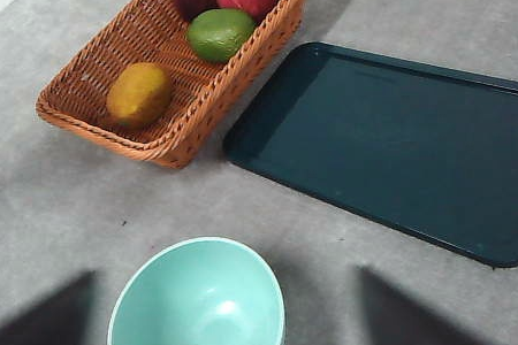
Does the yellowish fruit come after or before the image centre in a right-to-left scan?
after
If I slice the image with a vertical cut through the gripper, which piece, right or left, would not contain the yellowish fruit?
right
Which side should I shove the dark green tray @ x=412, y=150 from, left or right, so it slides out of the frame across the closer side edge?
left
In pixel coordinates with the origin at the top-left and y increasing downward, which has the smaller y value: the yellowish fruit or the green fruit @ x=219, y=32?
the green fruit
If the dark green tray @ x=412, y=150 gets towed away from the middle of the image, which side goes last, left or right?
left
